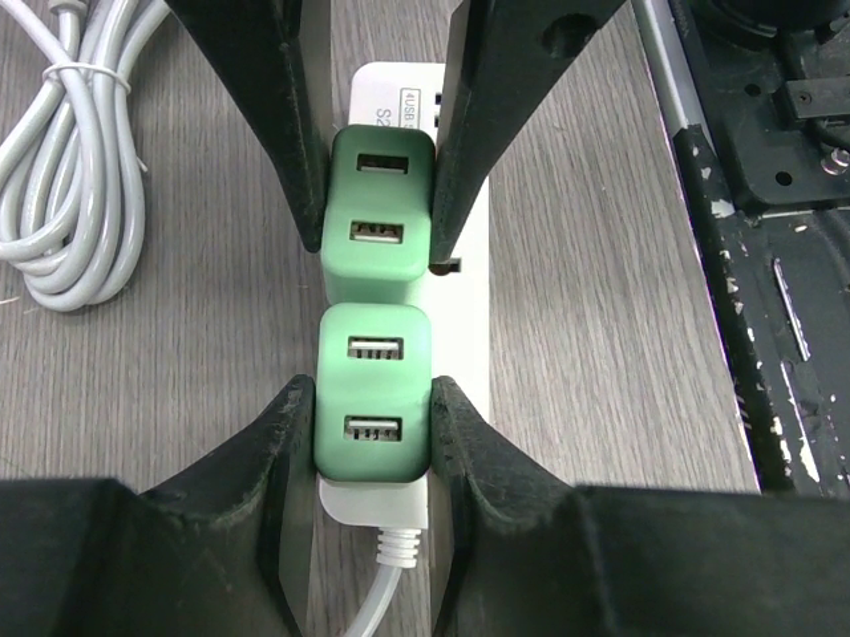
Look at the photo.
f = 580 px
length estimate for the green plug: 0.039 m
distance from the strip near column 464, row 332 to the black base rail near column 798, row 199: 0.145 m
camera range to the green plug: 0.129 m
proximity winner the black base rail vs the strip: the strip
